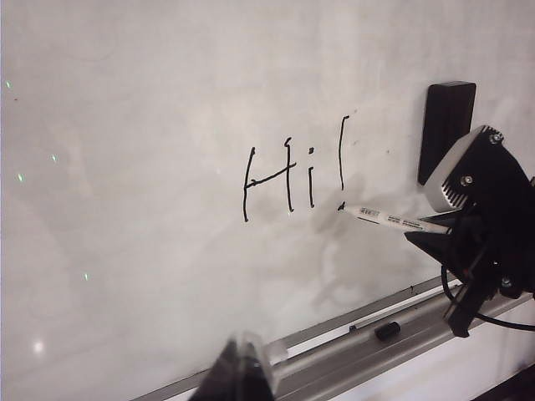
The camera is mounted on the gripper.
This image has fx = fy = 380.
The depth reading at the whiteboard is 34.1 cm.
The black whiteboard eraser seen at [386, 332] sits 51.6 cm from the camera.
